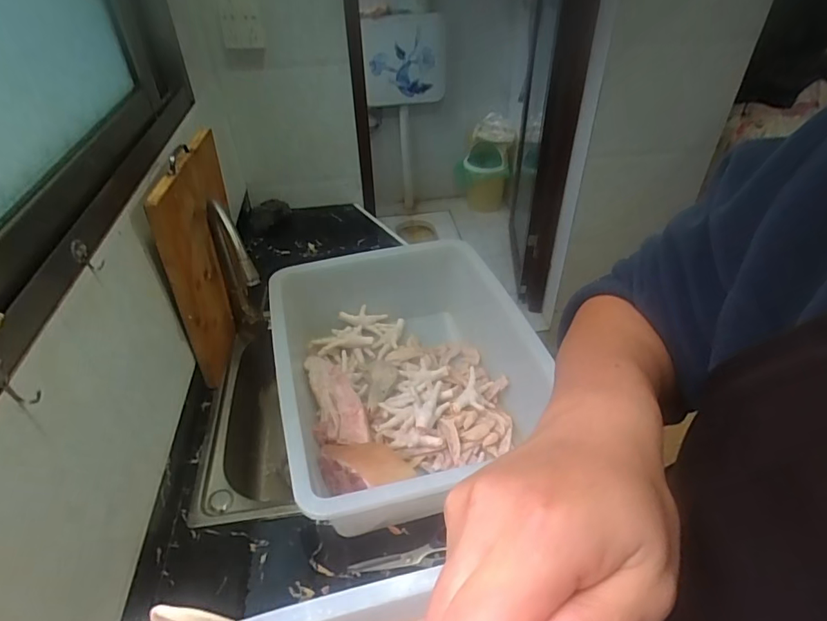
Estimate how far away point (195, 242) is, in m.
0.859
